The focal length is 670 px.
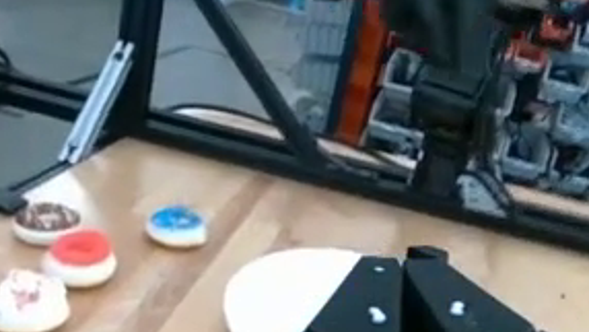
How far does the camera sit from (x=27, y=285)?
0.423 metres

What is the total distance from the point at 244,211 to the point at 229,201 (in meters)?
0.022

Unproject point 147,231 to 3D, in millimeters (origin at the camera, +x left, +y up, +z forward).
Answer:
(118, -53, 551)

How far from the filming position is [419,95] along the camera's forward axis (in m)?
0.707

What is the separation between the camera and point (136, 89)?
73.9 cm

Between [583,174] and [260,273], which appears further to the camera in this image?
[583,174]

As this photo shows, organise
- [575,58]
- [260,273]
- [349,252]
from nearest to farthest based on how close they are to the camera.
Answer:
[260,273], [349,252], [575,58]

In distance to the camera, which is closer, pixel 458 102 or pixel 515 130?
pixel 458 102

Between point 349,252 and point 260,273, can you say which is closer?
point 260,273

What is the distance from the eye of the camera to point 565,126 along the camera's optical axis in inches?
81.68

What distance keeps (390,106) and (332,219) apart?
6.241ft

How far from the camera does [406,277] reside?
9.3 centimetres

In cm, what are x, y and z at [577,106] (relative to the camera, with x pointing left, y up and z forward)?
(-88.4, 18.6, 204.2)

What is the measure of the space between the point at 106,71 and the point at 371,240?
0.327 metres

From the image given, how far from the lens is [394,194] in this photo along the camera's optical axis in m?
0.710

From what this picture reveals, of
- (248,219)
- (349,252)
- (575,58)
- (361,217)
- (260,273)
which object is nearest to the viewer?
(260,273)

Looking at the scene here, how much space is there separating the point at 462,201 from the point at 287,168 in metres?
0.191

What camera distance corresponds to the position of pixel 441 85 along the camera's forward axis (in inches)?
27.11

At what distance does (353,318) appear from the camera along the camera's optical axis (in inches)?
3.11

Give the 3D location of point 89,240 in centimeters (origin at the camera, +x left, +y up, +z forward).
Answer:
(14.3, -5.2, 48.1)

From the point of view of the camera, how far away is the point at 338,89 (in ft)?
8.699

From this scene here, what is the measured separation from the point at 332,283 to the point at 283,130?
25.1 centimetres

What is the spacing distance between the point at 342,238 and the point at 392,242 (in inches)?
1.98
